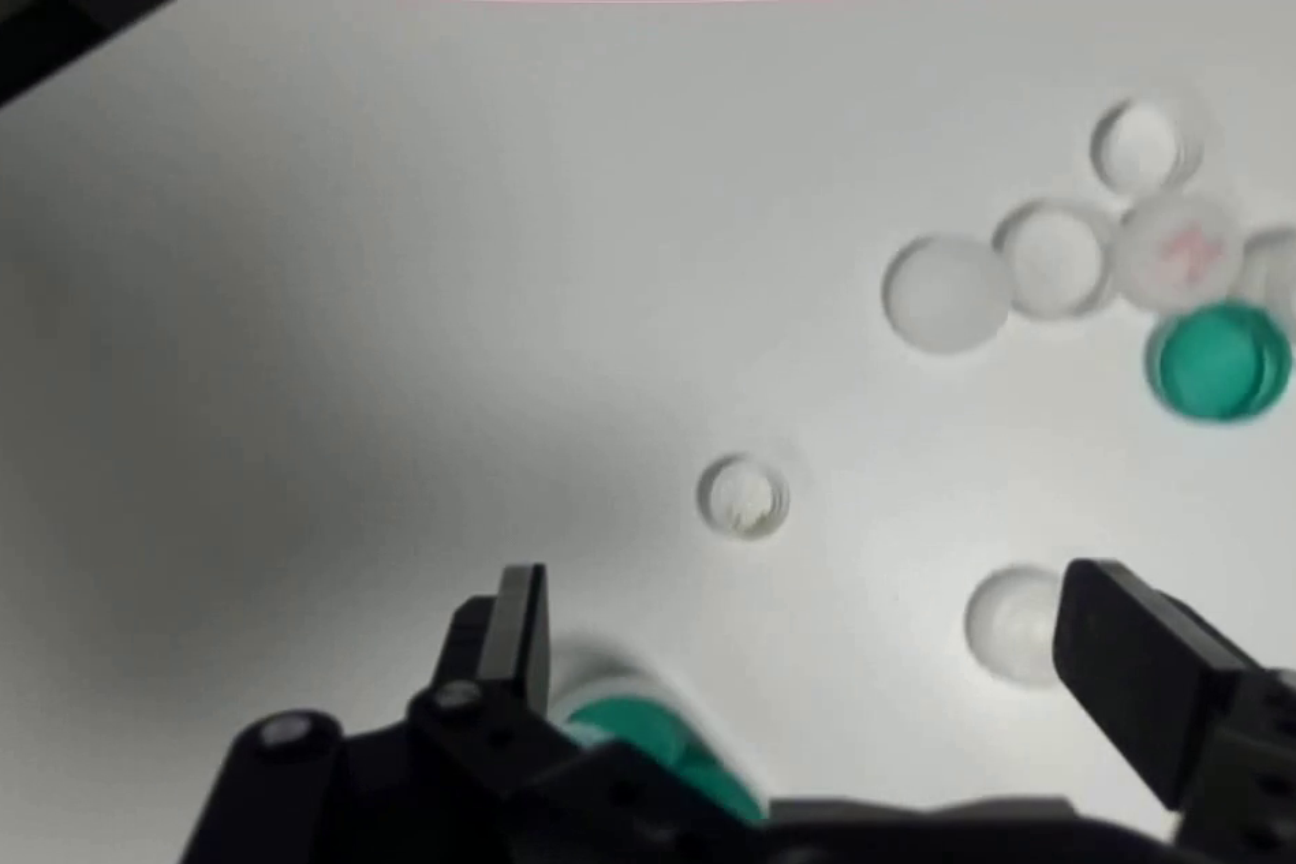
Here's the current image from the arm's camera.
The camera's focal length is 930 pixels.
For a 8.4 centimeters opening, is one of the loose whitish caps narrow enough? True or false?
true

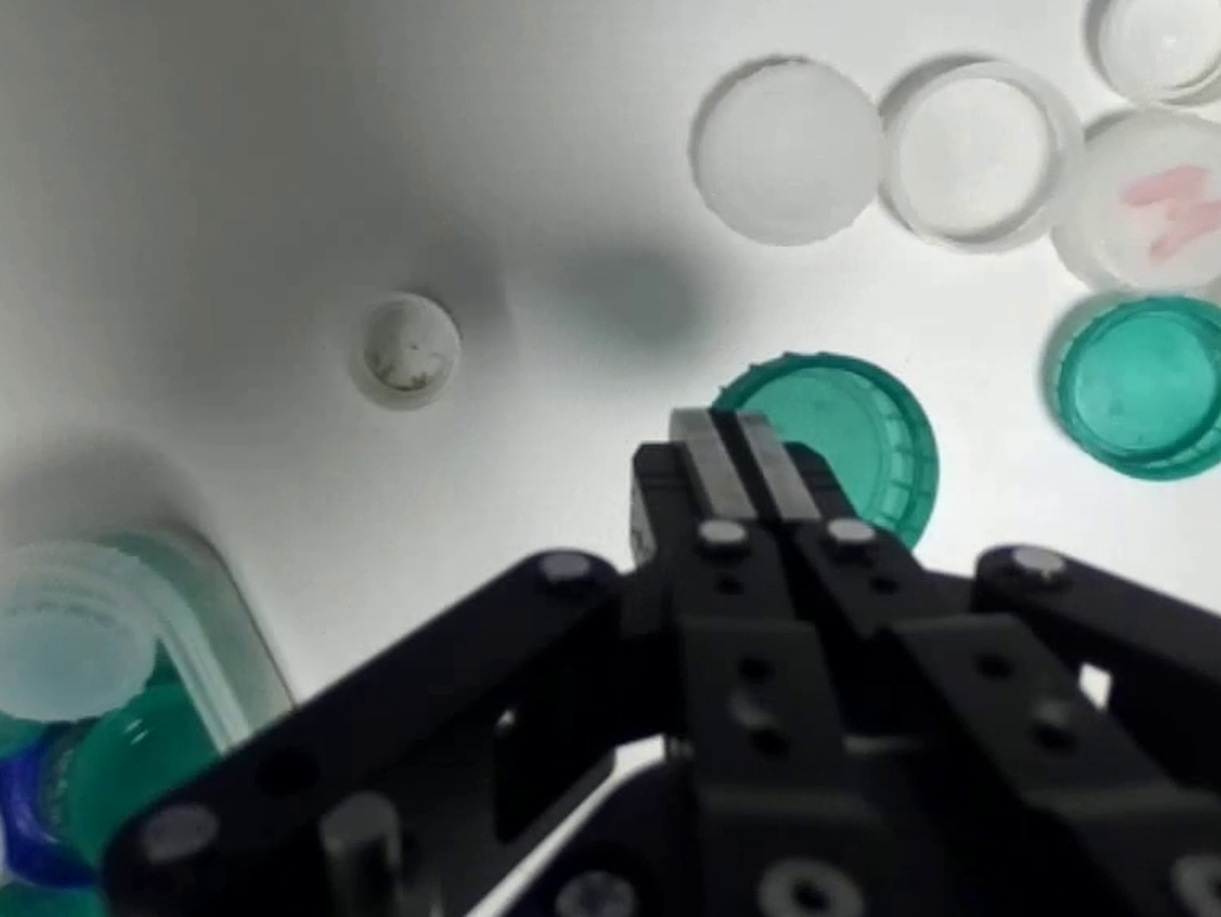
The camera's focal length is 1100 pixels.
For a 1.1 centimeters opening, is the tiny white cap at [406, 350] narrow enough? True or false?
false

